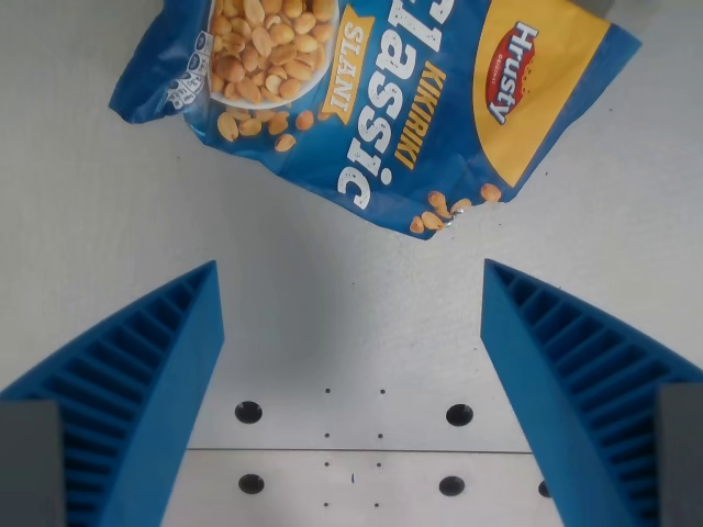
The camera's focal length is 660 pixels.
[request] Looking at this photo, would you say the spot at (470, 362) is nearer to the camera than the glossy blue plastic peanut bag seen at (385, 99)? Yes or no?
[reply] no
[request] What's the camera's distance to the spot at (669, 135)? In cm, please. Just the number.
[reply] 36.7
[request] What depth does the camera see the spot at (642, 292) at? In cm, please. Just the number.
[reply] 40.7
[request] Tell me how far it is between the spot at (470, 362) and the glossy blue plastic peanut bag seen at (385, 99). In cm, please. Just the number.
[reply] 18.0
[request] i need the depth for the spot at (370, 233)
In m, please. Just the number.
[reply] 0.389
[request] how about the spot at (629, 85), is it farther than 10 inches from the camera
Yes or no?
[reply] yes
